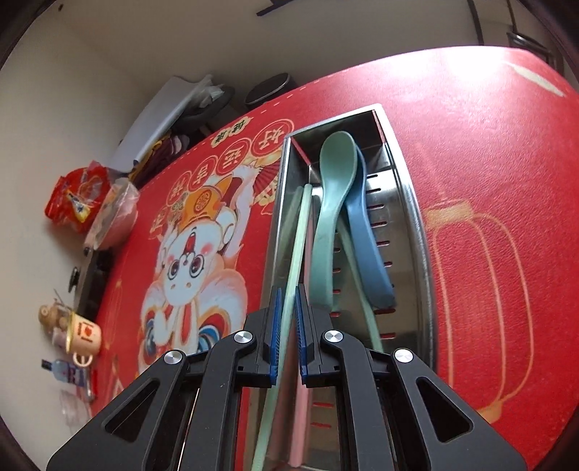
<question>Of the surface at (323, 270) and the surface at (173, 307), which has the smaller depth? Reply in plain English.</question>
<answer>The surface at (323, 270) is nearer.</answer>
<question>How far into the scene is the surface at (353, 315), counting from the camera in centimeters? Reply in plain English.</question>
<answer>About 13.6 cm from the camera.</answer>
<question>Quick one: depth of the surface at (270, 263) in centimeters? Reply in plain English.</question>
<answer>The camera is 14.0 cm from the surface at (270, 263).</answer>
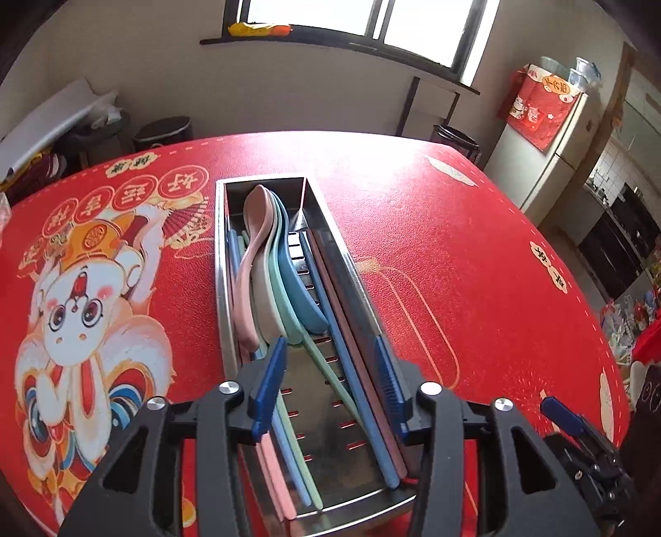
<question>Of the surface at (298, 182) and the surface at (195, 275), which has the smaller depth? Reply in plain English.</question>
<answer>The surface at (195, 275) is nearer.</answer>
<question>How far into the scene is the surface at (371, 304), counting from the camera in centimeters? Reply in plain English.</question>
<answer>About 16.2 cm from the camera.</answer>
<question>Quick one: depth of the surface at (153, 457) in centimeters? Reply in plain English.</question>
<answer>The camera is 4.1 cm from the surface at (153, 457).</answer>
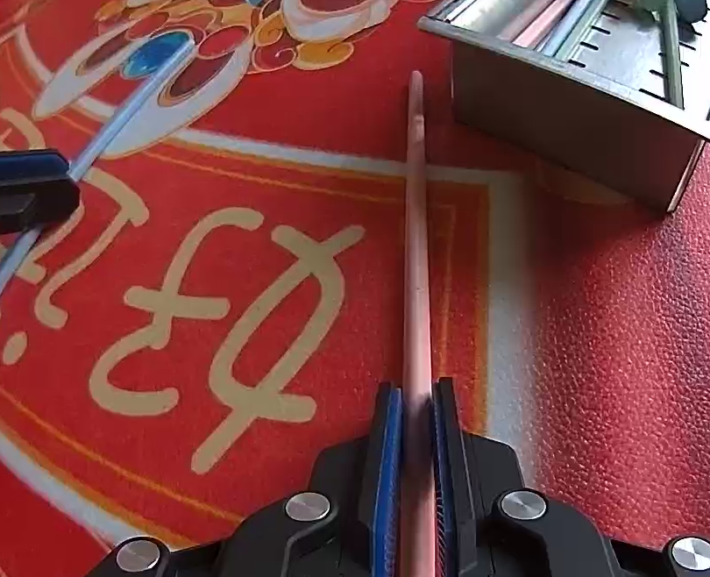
<question>Of the surface at (329, 547) and the surface at (231, 93), which has the smaller depth? Reply in plain English.</question>
<answer>The surface at (329, 547) is nearer.</answer>
<question>How far into the scene is the surface at (678, 87), counting from the camera in centimeters? Reply in plain English.</question>
<answer>About 17.0 cm from the camera.</answer>
<question>Quick one: depth of the surface at (672, 60) in centimeters? Reply in plain English.</question>
<answer>The camera is 17.7 cm from the surface at (672, 60).</answer>
